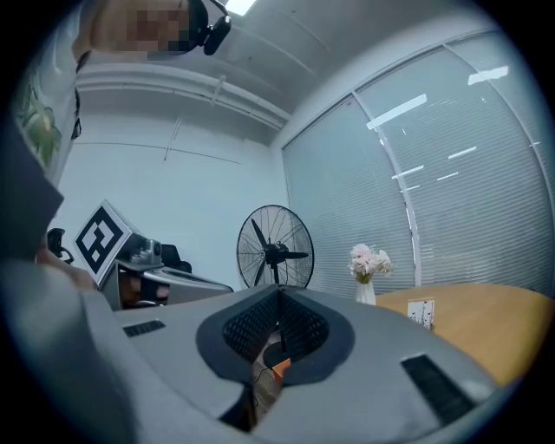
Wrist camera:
Need the farther of the point at x=309, y=269 and the point at x=245, y=278 from the camera.
point at x=245, y=278
what depth is the point at x=290, y=163 at
Answer in millimetres. Number only.
1522
Please tell me the depth of the point at x=395, y=218 as seen from the camera. Answer in millimetres. Number only.
672
how far apart the point at x=248, y=284 and the point at x=395, y=218
Answer in millimetres. Number only.
1253
How far is the point at x=248, y=284 from where the picture was taken (millimetres)? Number only.
1099
Looking at this photo, what's the depth of the point at x=277, y=260 (millimetres)? Number only.
1012
For this image, determine the depth of the point at x=291, y=252. Answer in millimetres. Number only.
866
What's the spatial distance between the point at x=309, y=269 and the point at x=245, y=278 (millimetres)? Number only.
654
